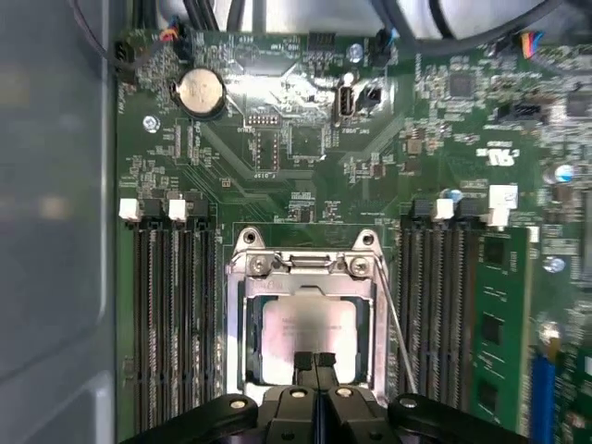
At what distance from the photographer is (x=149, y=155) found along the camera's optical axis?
17.0 cm

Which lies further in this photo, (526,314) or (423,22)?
(423,22)

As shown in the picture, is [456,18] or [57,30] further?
[456,18]

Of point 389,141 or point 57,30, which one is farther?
point 389,141

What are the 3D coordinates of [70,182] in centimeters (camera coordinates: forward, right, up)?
(13.8, -8.5, 1.7)

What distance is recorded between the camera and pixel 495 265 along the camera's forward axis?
6.22 inches

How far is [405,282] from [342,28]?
13.1 centimetres

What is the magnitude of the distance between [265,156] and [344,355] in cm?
9.9

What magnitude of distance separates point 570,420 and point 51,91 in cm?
24.5

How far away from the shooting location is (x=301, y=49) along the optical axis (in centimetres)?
17.2

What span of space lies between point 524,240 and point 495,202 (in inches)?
1.46

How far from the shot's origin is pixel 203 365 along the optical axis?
172 millimetres

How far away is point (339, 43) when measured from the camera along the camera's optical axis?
17.2 centimetres

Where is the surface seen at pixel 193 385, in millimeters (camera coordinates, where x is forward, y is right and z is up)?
(172, -47, -75)

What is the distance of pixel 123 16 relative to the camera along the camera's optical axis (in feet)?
0.57

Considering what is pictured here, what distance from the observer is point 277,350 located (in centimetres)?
16.6

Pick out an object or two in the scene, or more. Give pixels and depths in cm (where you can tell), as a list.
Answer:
- green board (278, 157): 17.2 cm
- chip (305, 328): 16.7 cm
- cover (248, 324): 16.9 cm
- thin lever wire (397, 324)

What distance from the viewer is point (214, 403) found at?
10.4 cm
